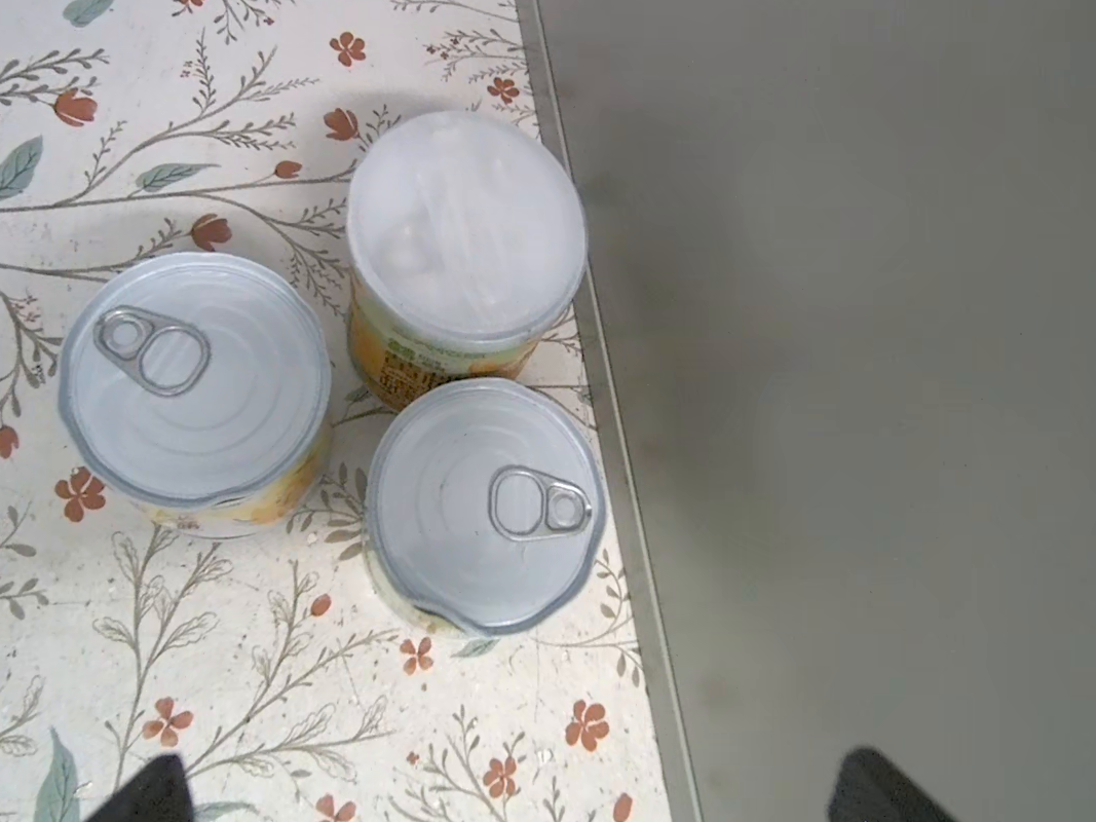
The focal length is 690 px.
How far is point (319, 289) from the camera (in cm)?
28.5
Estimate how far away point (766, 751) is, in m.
0.213
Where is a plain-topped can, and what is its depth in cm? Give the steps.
Position in the image: (487, 491)
Edge pixels: (367, 496), (605, 517)
Size in the image = √((605 - 367)² + (517 - 496)²) = 239 px
Actual size ≈ 7.5 cm
Distance from the camera = focal length · actual size / size in the image = 690 · 7.5 / 239 = 21.7 cm
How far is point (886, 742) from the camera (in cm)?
17.2
